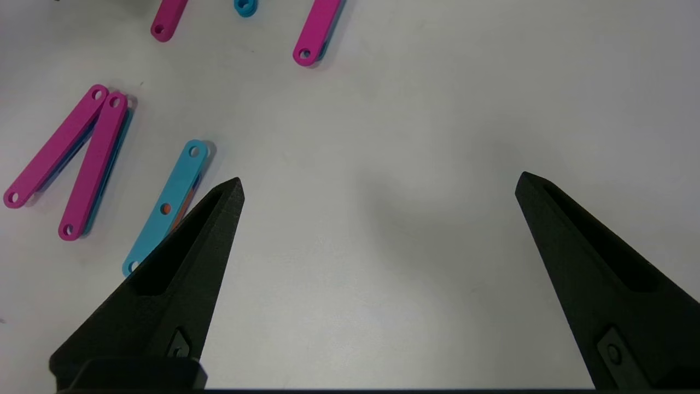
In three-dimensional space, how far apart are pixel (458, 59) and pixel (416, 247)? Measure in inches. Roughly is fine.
Close to 6 inches.
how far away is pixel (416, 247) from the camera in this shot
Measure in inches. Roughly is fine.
The camera is 10 inches from pixel (416, 247).
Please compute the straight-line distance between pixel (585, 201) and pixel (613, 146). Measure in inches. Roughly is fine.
Approximately 2 inches.
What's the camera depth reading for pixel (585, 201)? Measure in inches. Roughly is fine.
10 inches from the camera.
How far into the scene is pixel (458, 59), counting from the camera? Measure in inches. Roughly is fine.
Somewhere near 11 inches.
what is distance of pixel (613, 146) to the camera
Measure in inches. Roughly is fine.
Approximately 10 inches.
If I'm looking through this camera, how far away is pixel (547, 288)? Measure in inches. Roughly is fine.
Roughly 9 inches.
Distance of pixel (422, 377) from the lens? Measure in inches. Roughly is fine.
It's 9 inches away.
